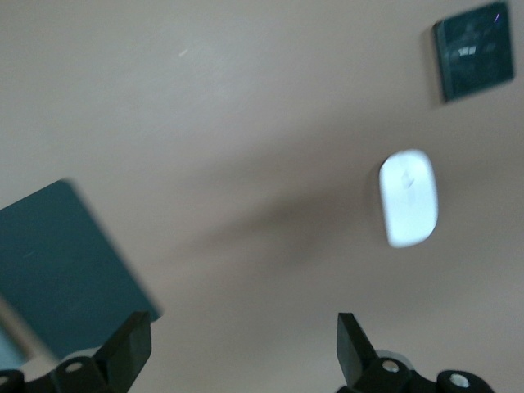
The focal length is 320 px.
what sideways move puts the gripper in line with the white mouse? Round it. The side offset from the fingertips to the white mouse works out to 0.17 metres right.
Project the fingertip-to-white mouse vector onto the approach axis: how long is it? Round it. Along the tool axis, the white mouse sits beyond the tool tip by 0.20 metres.
In the end effector frame, what up/down move lines me up with the white mouse? Round it. The up/down offset of the white mouse from the tool axis, in the gripper's frame, is 0.06 metres up.
